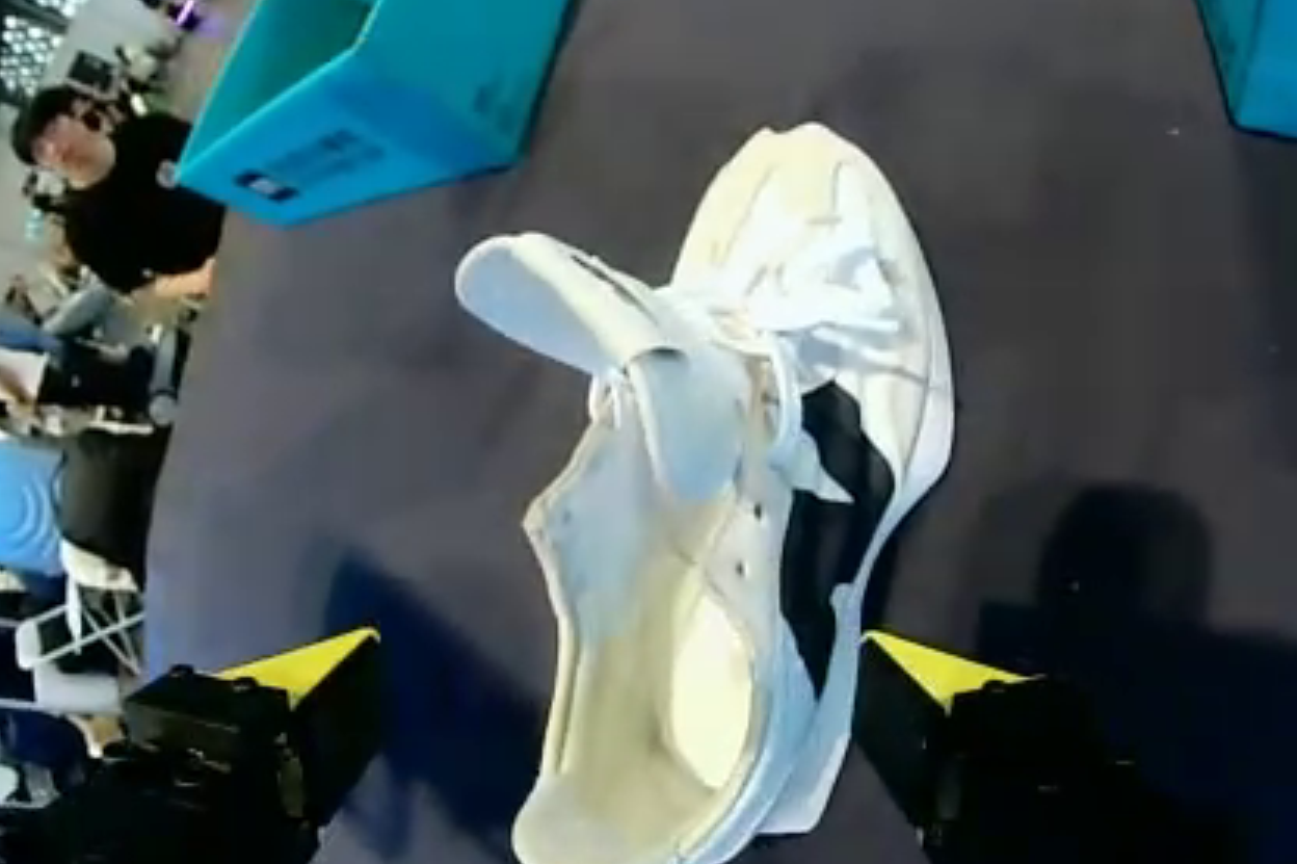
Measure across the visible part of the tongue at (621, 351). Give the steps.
Actual size ≈ 7.3 cm
Edges: (494, 238), (737, 454)
Size in the image = √((737 − 494)² + (454 − 238)²) = 325 px
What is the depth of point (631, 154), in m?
0.35
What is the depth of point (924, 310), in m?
0.21
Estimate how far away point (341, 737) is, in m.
0.08
